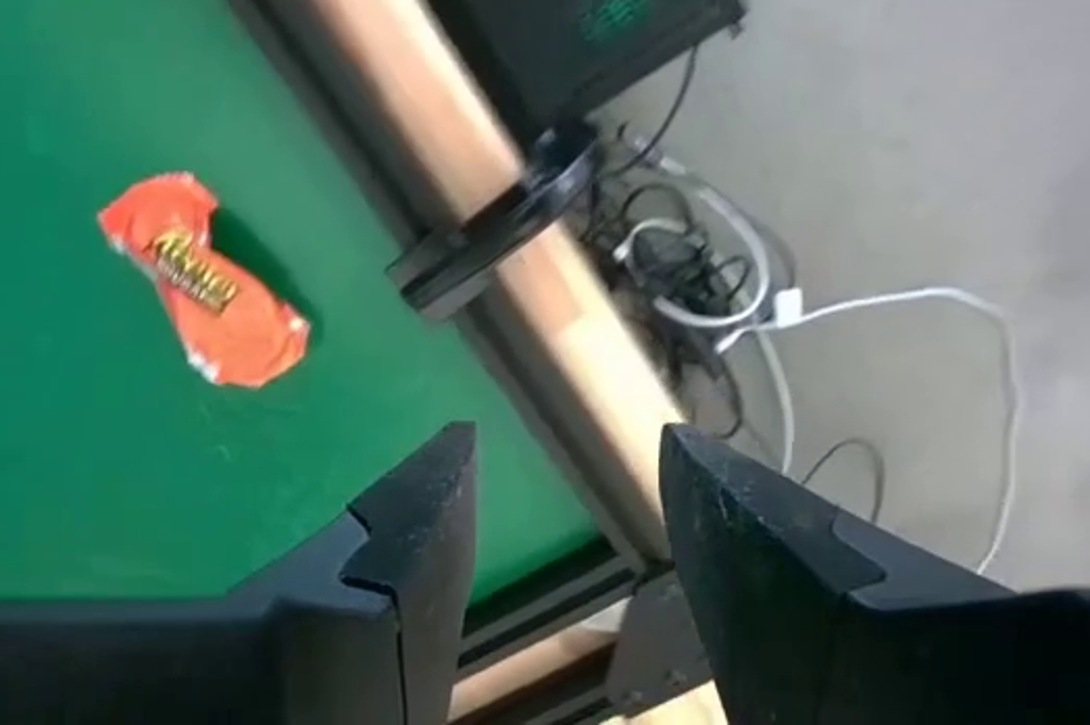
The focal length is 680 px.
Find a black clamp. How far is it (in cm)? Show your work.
Position in the image: (438, 273)
Endpoints: (409, 301), (596, 141)
Apparent size = √((596 - 409)² + (301 - 141)²) = 246 px
Actual size ≈ 7.7 cm
Depth = focal length · actual size / apparent size = 680 · 7.7 / 246 = 21.3 cm
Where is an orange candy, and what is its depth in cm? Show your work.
Position in the image: (240, 328)
Endpoints: (133, 188), (274, 377)
Apparent size = √((274 - 133)² + (377 - 188)²) = 236 px
Actual size ≈ 7.6 cm
Depth = focal length · actual size / apparent size = 680 · 7.6 / 236 = 21.9 cm
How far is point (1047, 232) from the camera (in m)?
1.076
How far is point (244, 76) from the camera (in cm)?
21.9
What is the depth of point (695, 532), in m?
0.090
